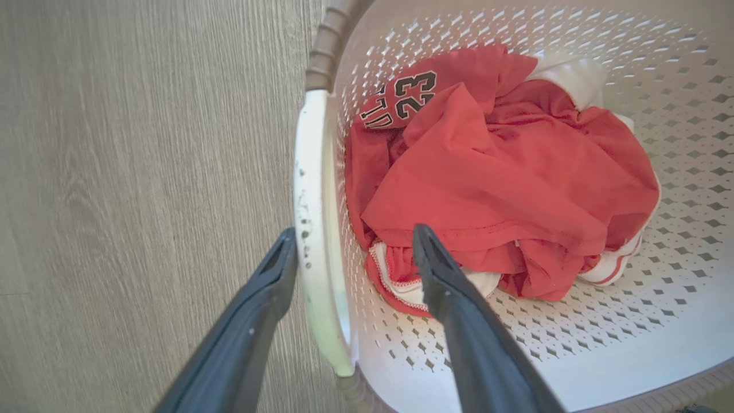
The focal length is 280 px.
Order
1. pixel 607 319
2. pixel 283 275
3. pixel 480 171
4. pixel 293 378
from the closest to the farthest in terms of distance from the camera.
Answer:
1. pixel 283 275
2. pixel 480 171
3. pixel 607 319
4. pixel 293 378

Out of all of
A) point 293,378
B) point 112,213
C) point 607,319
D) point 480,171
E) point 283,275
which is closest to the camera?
point 283,275

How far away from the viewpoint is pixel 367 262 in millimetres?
234

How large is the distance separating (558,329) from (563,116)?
16.3cm

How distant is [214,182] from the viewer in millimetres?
251

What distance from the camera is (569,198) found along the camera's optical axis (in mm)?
200

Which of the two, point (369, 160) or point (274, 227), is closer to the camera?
point (369, 160)

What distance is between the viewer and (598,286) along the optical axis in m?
0.233

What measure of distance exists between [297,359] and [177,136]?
241 mm

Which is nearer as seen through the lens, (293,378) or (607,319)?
(607,319)

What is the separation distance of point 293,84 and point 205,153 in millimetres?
100

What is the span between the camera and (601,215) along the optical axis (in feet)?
0.699

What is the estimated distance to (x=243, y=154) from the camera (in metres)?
0.251

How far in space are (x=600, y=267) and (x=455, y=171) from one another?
170 millimetres

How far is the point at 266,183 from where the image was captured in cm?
25.7

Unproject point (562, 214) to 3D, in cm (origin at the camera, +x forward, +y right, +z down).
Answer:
(18.8, 13.4, 1.2)

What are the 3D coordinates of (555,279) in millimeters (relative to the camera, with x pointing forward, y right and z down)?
(217, 150, 66)

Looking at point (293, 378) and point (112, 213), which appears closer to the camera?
point (112, 213)

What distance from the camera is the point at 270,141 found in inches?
9.99

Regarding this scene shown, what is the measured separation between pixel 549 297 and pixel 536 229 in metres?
0.070

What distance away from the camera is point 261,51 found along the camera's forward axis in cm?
24.5

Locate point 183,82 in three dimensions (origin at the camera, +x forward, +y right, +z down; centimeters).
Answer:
(23.9, -15.8, -9.8)

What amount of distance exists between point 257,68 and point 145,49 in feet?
0.307
